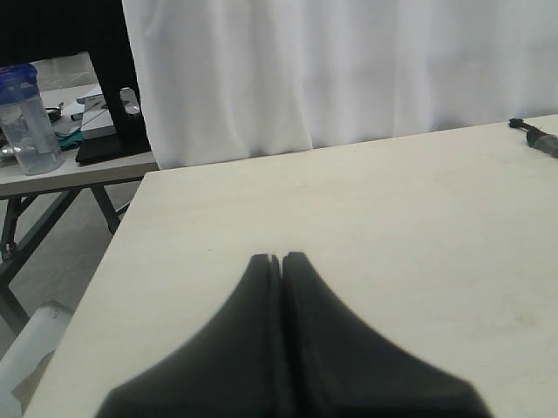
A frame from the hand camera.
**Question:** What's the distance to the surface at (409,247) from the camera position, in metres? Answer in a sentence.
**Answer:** The distance between the lens and the surface at (409,247) is 0.443 metres.

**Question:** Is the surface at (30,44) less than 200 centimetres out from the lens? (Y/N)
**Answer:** Y.

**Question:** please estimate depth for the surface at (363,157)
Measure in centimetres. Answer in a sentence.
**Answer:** The camera sees the surface at (363,157) at a depth of 64.7 centimetres.

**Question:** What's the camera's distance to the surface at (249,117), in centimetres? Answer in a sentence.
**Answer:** The estimated depth of the surface at (249,117) from the camera is 66.3 centimetres.

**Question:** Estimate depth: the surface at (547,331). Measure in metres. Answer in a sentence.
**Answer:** The camera is separated from the surface at (547,331) by 0.331 metres.

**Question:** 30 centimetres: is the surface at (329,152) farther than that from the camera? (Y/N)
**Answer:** Y.

